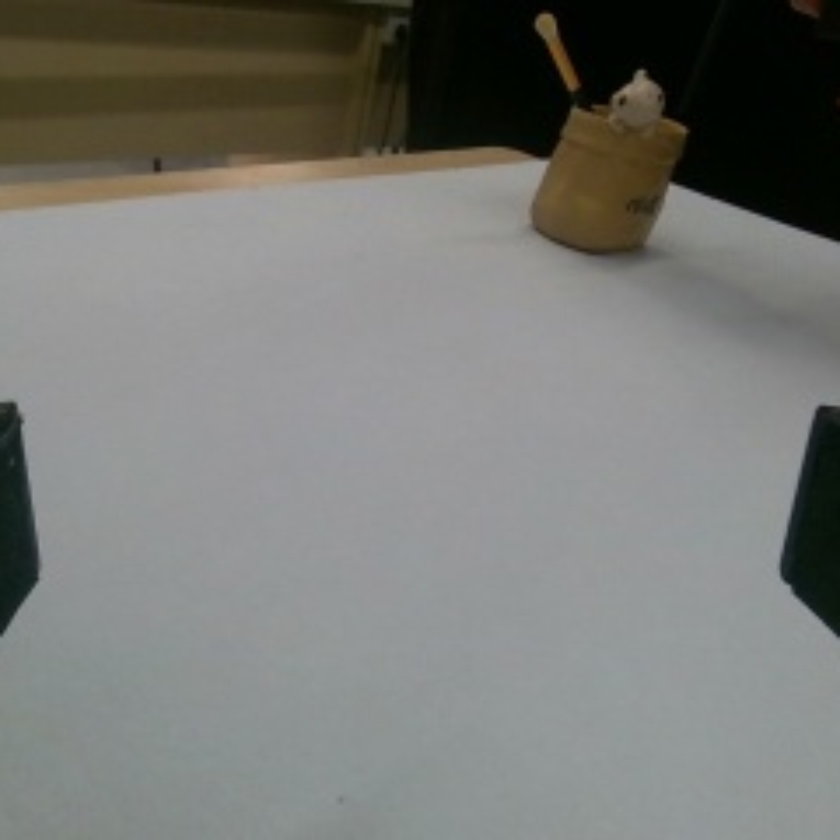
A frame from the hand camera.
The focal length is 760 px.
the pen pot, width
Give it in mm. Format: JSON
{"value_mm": 75}
